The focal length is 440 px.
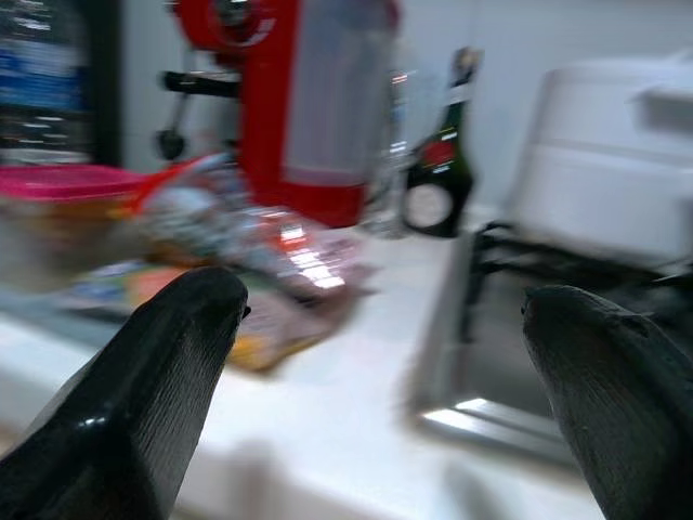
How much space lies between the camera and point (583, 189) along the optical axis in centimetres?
39.1

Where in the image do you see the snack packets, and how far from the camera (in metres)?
(217, 249), 0.240 metres

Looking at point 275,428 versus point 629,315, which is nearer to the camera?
point 629,315

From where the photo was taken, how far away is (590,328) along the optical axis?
0.254 feet

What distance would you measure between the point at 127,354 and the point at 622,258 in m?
0.440

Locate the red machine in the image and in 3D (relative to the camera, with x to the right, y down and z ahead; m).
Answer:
(293, 98), at (-0.060, -0.172, 0.484)

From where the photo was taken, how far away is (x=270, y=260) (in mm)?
242

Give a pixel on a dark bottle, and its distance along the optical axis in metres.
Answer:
(439, 161), 0.555 metres

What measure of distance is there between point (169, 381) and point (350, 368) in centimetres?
17.8

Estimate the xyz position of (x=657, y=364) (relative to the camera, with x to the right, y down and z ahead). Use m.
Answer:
(0.046, 0.017, 0.065)

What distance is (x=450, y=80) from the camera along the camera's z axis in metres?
0.550

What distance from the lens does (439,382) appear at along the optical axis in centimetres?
22.0

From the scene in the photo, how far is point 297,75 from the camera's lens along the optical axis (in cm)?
47.7

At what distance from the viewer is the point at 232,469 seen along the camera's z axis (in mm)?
166

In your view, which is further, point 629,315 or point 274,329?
point 274,329

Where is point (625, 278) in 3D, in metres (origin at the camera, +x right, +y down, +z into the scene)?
(0.267, 0.025, 0.420)

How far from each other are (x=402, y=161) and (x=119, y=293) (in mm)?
402

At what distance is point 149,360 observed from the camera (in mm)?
64

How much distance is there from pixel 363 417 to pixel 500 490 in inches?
2.48

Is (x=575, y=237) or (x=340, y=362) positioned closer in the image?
(x=340, y=362)
